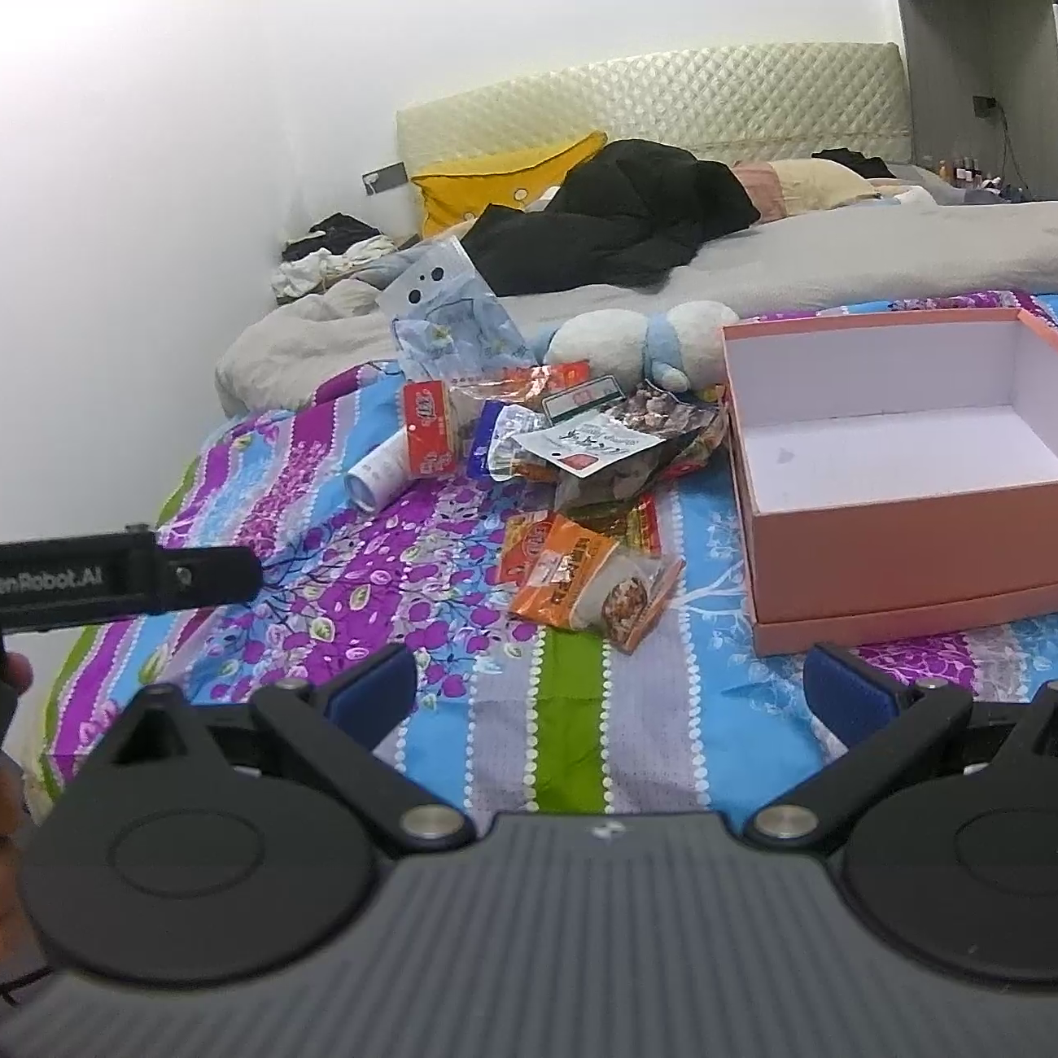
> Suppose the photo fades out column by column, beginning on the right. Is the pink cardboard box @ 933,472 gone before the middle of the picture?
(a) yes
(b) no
a
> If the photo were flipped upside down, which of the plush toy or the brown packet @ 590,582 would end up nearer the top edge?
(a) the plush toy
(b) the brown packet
b
